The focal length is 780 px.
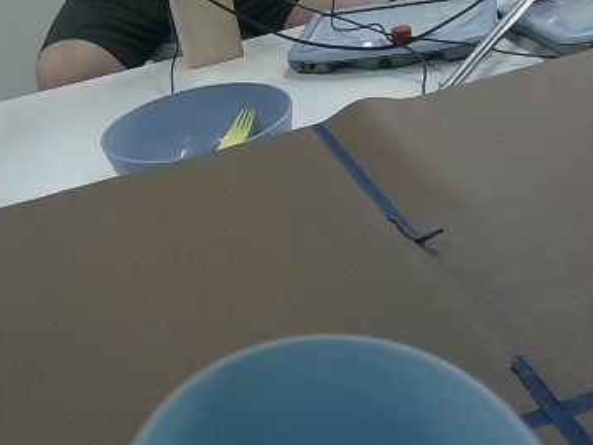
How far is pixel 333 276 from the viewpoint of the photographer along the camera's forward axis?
48.9 centimetres

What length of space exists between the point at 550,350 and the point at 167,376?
20.4cm

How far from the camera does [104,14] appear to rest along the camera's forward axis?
1422 mm

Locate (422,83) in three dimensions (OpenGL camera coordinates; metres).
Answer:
(0.165, 0.183, -1.025)

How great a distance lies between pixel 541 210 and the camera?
0.514 meters

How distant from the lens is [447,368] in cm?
19.8

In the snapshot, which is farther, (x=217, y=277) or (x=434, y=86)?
(x=434, y=86)

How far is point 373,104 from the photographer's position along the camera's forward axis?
704 mm

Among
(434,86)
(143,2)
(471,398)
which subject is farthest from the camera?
(143,2)

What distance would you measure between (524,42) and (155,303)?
0.763 metres

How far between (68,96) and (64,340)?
844 millimetres

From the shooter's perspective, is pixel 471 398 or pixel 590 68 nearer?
pixel 471 398

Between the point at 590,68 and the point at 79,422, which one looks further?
the point at 590,68

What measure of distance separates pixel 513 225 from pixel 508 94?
0.717 ft

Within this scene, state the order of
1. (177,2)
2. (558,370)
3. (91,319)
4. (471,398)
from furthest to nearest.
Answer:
(177,2)
(91,319)
(558,370)
(471,398)

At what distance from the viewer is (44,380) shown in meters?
0.448

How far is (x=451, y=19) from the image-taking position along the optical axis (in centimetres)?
110.7

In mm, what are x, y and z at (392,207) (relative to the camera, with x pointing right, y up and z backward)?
(67, 11, -551)

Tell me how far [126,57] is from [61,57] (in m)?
0.122

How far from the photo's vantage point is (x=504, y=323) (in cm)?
42.3

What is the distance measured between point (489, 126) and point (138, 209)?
0.290 meters

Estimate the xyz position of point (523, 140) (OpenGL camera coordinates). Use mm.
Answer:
(175, 64, -606)

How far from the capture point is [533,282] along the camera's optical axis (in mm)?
450
